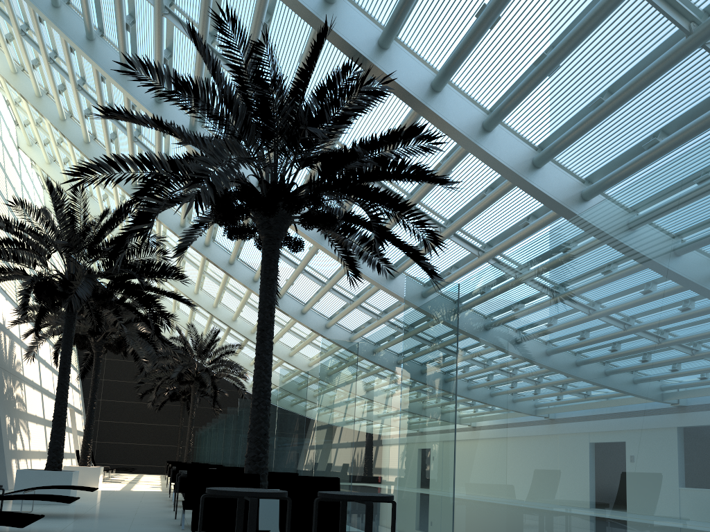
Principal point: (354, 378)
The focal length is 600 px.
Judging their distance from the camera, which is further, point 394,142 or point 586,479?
point 394,142

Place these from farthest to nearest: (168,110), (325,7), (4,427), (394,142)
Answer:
1. (4,427)
2. (168,110)
3. (325,7)
4. (394,142)

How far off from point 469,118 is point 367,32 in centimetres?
189

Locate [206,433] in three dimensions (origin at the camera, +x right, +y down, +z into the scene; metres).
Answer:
(-6.53, 2.41, 26.54)

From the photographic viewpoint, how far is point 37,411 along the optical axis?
67.7 feet

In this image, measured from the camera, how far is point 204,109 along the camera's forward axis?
7.72 meters

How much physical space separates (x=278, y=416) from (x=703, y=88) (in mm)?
22739

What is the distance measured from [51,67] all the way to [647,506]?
18.8 m

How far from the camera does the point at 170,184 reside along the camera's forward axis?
7226 millimetres

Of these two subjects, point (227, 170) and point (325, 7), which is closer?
point (227, 170)

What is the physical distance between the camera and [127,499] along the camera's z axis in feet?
47.0

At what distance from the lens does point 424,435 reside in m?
5.04

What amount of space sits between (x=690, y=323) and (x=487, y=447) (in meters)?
1.98

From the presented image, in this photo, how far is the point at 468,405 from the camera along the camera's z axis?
4956mm

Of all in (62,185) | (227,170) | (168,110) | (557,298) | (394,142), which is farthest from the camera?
(62,185)

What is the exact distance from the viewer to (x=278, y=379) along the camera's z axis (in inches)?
1273

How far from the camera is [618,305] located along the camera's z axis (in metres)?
3.39

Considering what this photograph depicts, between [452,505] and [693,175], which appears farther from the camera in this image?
[452,505]

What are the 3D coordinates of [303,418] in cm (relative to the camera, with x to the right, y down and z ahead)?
(-90, 70, 1055)

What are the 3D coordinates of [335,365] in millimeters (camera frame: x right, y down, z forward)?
(-248, -169, 7865)

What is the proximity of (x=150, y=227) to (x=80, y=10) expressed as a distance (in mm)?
10035

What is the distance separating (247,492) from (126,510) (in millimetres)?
7580

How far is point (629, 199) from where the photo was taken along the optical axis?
3.39 m
